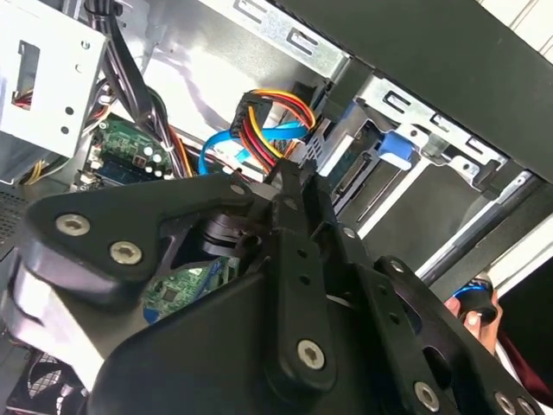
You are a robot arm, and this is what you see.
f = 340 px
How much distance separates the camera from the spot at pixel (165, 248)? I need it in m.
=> 0.092 meters.
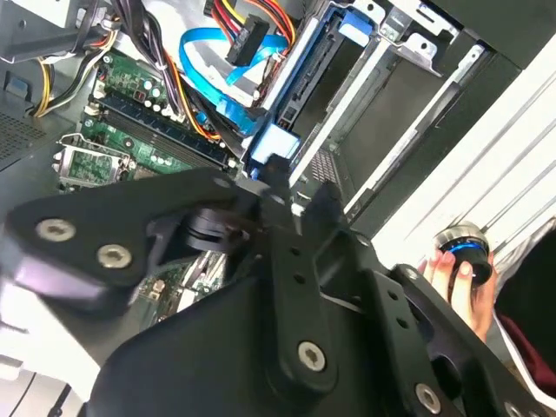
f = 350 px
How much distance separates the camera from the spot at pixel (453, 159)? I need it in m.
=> 0.388 meters.
